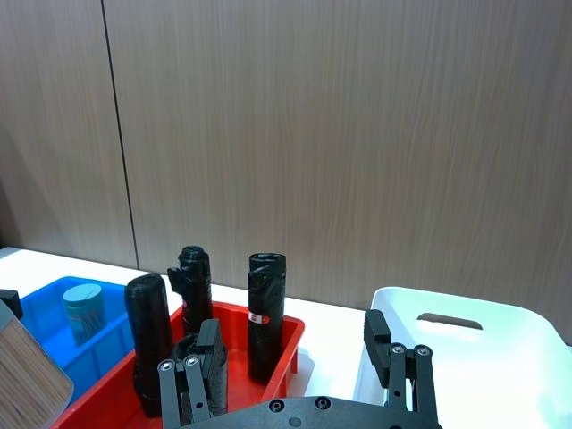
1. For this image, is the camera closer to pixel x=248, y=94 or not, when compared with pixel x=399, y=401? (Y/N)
N
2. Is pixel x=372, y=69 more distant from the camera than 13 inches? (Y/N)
Y
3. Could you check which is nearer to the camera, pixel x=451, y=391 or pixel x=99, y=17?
pixel x=451, y=391
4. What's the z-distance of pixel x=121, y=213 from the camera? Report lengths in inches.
27.9 inches
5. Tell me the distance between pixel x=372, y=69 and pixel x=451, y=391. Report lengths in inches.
17.3 inches
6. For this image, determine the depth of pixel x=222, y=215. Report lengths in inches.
25.3 inches
